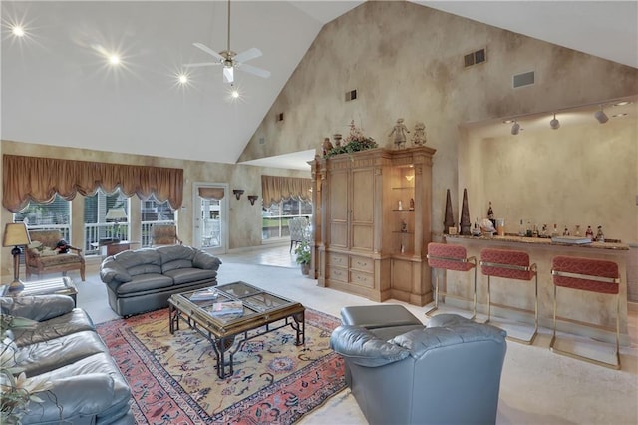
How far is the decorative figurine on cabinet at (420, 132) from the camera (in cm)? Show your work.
Opposite edges: (419, 121), (419, 145)
Real size ≈ 36.7 cm
Size in pixels = 145 - 121 = 24 px
Focal length ≈ 310 px
Depth = focal length × real size / size in pixels = 310 × 36.7 / 24 = 474.0 cm
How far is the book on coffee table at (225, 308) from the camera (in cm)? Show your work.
Opposite edges: (211, 310), (243, 307)
Real size ≈ 31.8 cm
Size in pixels = √((243 - 211)² + (310 - 307)²) = 32 px
Depth = focal length × real size / size in pixels = 310 × 31.8 / 32 = 308.1 cm
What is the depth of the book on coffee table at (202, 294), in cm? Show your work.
Opposite edges: (189, 297), (218, 294)
Real size ≈ 32.9 cm
Size in pixels = √((218 - 189)² + (297 - 294)²) = 29 px
Depth = focal length × real size / size in pixels = 310 × 32.9 / 29 = 351.7 cm
